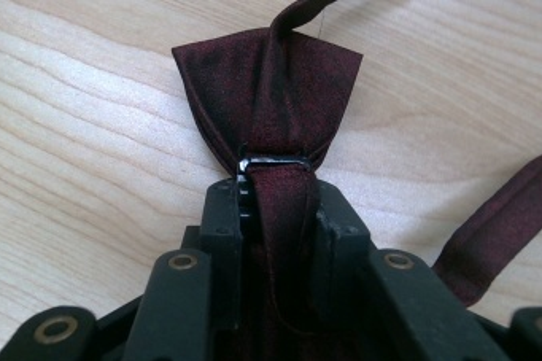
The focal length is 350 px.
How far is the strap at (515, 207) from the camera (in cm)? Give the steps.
Physical span ≈ 1.6 cm
Opposite edges: (498, 192), (539, 229)
Apparent span = sqrt((539 - 498)^2 + (229 - 192)^2) = 55 px
Distance = focal length * physical span / apparent span = 350 * 1.6 / 55 = 10.2 cm
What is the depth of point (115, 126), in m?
0.118
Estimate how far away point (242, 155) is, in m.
0.090
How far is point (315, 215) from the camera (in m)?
0.082
